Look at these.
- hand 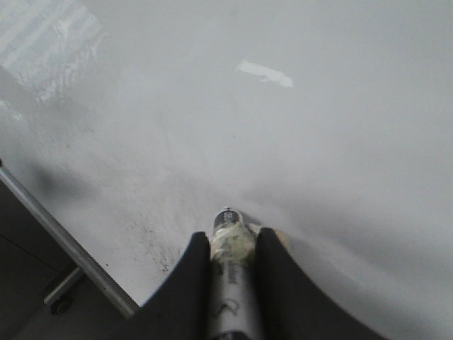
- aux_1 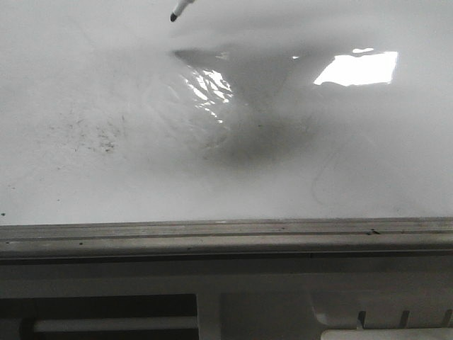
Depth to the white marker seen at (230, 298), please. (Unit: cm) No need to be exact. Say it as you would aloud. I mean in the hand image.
nine centimetres
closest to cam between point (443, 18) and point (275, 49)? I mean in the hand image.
point (443, 18)
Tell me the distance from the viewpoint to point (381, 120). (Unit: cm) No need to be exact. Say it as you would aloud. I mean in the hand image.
sixteen centimetres
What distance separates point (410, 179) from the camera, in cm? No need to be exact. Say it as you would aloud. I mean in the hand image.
sixteen centimetres
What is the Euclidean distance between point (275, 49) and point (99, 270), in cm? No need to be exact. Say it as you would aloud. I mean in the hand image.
twenty-six centimetres
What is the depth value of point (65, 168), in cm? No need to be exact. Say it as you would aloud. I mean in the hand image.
thirty-five centimetres
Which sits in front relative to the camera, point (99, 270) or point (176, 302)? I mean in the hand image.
point (176, 302)
